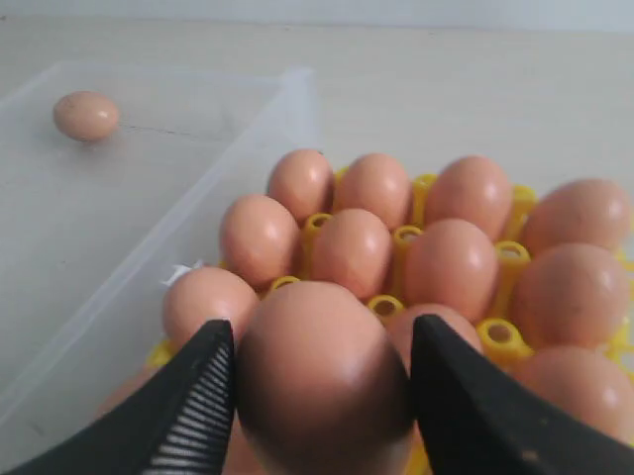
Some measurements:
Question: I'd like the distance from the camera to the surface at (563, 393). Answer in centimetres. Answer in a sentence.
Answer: It's roughly 15.9 cm from the lens.

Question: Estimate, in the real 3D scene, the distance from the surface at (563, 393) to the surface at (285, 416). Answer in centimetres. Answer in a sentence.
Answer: My estimate is 10.8 cm.

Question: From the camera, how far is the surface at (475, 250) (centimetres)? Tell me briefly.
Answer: Estimated at 20.6 cm.

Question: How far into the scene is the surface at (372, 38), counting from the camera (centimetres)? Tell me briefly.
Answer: About 52.0 cm from the camera.

